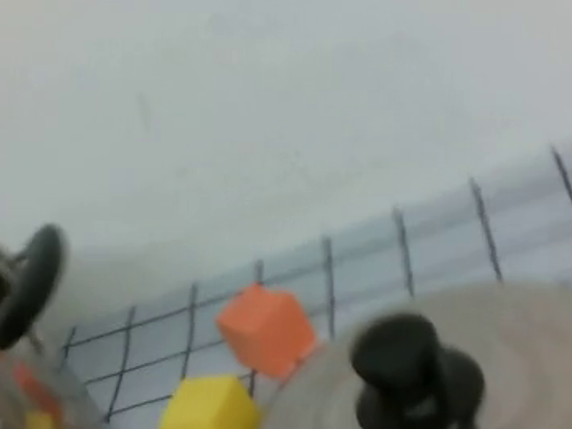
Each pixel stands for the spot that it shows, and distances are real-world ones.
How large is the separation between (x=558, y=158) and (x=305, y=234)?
16.0 centimetres

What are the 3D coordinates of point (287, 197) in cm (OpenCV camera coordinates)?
(0.1, -1.1, 62.6)

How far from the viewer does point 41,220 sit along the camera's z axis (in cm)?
64.5

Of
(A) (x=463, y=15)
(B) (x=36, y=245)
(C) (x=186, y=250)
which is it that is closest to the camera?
(B) (x=36, y=245)

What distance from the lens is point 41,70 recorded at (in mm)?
587

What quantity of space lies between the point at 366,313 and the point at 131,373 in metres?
0.16

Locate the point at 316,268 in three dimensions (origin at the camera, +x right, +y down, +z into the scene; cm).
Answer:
(1.9, 3.3, 60.1)

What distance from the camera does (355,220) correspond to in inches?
24.79

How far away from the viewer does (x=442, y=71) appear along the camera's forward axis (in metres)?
0.58

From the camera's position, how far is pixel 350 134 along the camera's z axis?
600 millimetres

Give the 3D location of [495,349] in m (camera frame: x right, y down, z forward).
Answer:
(0.086, 0.056, 0.410)

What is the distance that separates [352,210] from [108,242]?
16.5cm

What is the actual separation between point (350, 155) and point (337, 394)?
21.2 cm

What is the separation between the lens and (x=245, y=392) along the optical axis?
0.49 metres

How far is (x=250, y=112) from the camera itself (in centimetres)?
59.5

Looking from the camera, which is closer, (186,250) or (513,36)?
(513,36)

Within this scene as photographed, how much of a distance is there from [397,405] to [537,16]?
0.27 meters

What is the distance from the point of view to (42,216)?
64.4cm

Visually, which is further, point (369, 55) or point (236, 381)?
point (369, 55)

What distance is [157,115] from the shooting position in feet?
1.97

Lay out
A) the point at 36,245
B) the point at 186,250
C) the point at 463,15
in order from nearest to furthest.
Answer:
the point at 36,245, the point at 463,15, the point at 186,250

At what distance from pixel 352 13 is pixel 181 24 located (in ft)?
0.32

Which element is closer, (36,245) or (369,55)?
(36,245)
